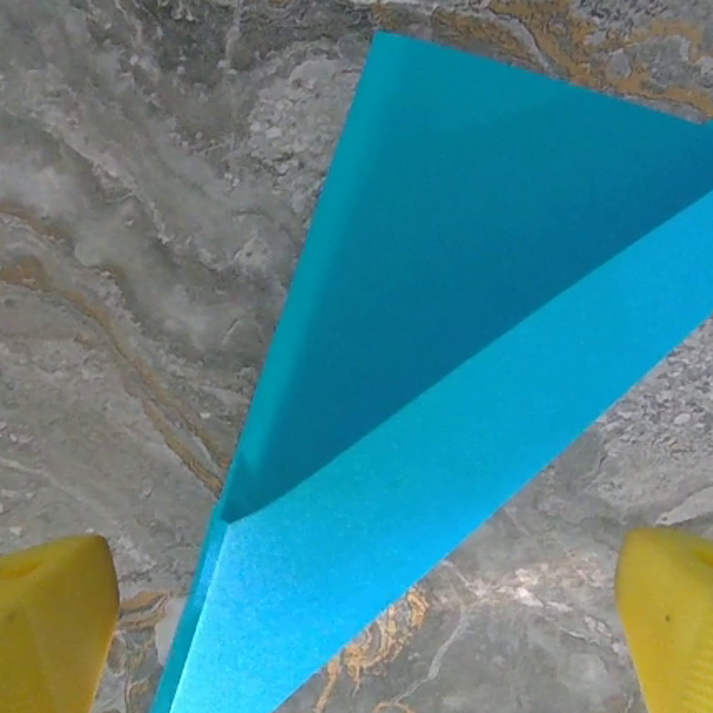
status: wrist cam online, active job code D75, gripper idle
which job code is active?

D75

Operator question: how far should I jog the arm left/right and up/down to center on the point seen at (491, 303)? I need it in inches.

1.0 to the right, 0.7 up

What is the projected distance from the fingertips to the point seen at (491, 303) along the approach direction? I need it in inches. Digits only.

2.1

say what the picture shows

A folded piece of blue paper-like material lies on a grey marbled surface between two yellow gripper fingers.

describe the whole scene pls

The view looks down on a grey stone-patterned surface with brownish-gold veins. A blue sheet-like item with a folded-over flap runs diagonally across it and goes out of frame at the right and bottom. Yellow gripper tips show in the lower left and lower right corners.

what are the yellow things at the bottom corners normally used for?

They're gripper fingers, used for grasping and holding objects.

